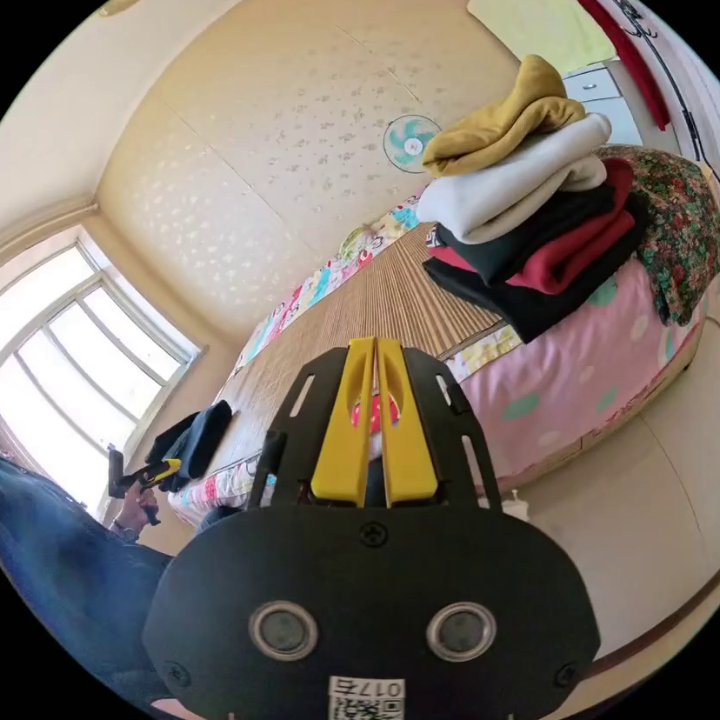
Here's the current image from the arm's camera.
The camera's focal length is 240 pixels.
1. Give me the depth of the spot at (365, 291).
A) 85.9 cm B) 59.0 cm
A) 85.9 cm
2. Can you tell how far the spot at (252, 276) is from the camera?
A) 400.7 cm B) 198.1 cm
B) 198.1 cm
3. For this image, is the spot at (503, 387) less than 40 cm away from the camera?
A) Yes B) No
A) Yes
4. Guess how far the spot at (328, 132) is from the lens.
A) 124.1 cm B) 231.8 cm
A) 124.1 cm
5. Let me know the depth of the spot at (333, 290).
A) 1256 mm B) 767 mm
A) 1256 mm
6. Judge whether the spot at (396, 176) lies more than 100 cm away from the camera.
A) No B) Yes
B) Yes
